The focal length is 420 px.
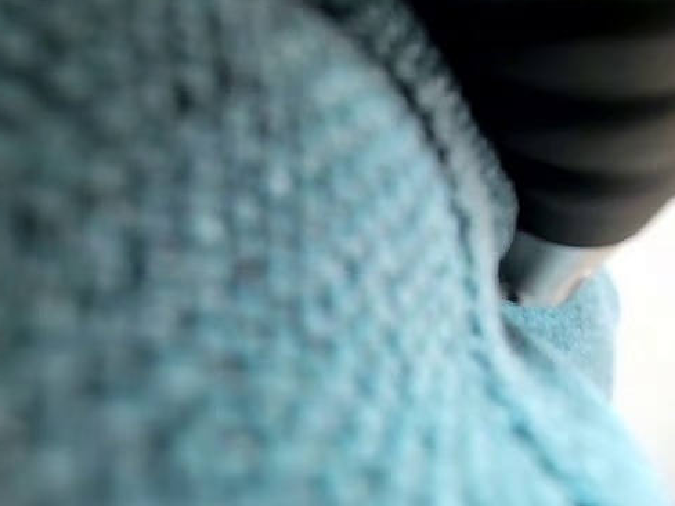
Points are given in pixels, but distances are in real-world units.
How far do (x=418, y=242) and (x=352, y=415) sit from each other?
20mm

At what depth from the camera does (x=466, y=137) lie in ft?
0.21

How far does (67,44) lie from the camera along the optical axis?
47 millimetres

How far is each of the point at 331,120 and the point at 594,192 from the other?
5.4 cm

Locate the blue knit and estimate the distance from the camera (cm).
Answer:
(139, 266), 4.4 cm

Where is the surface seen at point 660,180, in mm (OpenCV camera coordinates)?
(53, -12, 73)

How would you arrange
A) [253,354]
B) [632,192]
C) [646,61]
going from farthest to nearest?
[632,192], [646,61], [253,354]

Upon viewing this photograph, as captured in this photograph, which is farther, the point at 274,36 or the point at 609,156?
the point at 609,156

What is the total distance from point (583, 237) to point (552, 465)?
0.147 feet

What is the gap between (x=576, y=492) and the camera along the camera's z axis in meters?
0.06

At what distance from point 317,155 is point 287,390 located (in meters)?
0.02

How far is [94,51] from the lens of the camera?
1.34 inches

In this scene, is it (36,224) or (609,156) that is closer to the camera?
(36,224)

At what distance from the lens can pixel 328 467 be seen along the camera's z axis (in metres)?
0.04

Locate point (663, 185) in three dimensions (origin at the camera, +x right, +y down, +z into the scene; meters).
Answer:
(0.055, -0.011, 0.075)

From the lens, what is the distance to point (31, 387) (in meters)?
0.04

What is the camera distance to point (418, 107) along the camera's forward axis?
0.187 feet

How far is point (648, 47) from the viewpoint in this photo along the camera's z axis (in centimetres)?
5.2
